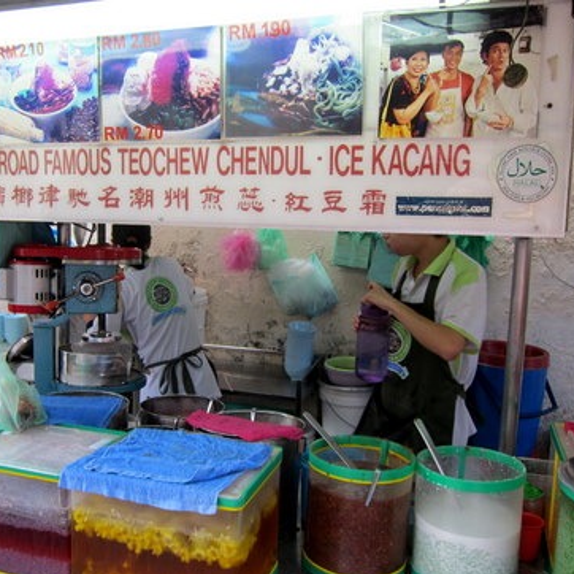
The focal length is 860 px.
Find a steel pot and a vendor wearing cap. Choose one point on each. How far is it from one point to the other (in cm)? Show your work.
Steel pot: at (175, 409), depth ≈ 217.2 cm
Vendor wearing cap: at (164, 321), depth ≈ 348.8 cm
Difference in the image plane ≈ 24.8 cm
Depth difference = 348.8 − 217.2 = 131.6 cm
Total distance = √(difference in the image plane² + depth difference²) = √(24.8² + 131.6²) = 133.9 cm
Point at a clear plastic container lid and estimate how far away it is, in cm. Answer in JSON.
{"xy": [35, 449], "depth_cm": 182.8}
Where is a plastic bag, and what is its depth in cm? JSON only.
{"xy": [3, 389], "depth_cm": 193.1}
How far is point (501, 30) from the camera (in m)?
1.723
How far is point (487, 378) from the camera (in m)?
3.553
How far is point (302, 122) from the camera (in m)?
1.846
